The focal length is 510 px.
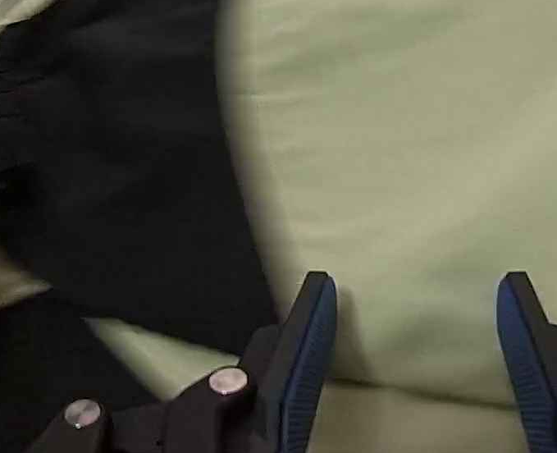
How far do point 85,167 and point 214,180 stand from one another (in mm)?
65

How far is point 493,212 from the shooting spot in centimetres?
12.7

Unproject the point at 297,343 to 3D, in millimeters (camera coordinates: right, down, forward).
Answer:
(3, 23, 97)

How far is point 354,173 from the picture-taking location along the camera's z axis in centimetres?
15.1

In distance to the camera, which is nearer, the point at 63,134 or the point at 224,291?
the point at 224,291

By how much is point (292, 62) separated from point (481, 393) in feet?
0.431

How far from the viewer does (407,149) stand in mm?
147

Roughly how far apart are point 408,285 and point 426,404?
3.2 centimetres

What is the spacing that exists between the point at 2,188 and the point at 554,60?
223 millimetres

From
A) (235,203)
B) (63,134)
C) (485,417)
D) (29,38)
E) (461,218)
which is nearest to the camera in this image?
(485,417)

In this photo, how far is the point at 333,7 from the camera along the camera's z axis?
186mm

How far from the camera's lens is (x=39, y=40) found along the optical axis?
0.834ft

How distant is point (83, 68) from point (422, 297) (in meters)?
0.187

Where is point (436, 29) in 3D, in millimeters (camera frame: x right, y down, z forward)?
(54, -70, 163)

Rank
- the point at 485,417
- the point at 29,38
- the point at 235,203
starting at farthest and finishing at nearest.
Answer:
the point at 29,38, the point at 235,203, the point at 485,417

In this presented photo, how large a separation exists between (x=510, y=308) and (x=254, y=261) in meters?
0.076

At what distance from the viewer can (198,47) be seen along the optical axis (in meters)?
0.193

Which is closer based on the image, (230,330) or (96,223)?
(230,330)

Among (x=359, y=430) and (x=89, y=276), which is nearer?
(x=359, y=430)

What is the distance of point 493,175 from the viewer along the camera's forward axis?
0.131 metres

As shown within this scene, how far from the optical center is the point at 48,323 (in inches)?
6.68

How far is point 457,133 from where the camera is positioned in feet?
0.467

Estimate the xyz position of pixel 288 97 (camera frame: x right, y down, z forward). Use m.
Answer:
(0.003, -0.045, 0.174)
